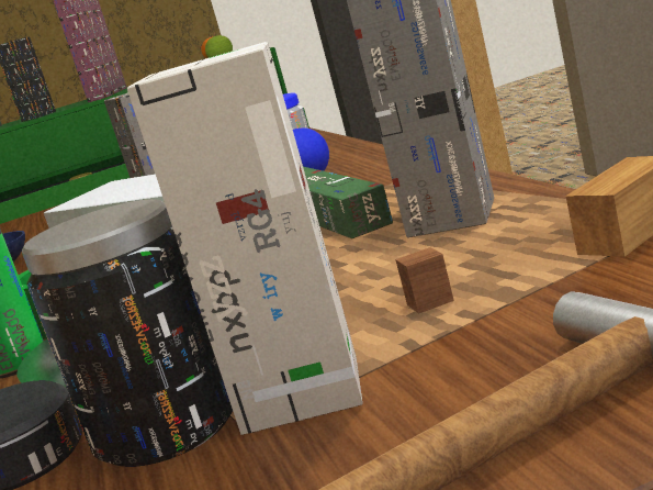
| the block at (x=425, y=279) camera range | 59.1 centimeters |
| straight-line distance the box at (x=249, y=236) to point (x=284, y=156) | 4.6 centimeters |
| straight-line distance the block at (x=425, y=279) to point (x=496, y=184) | 29.7 centimeters |
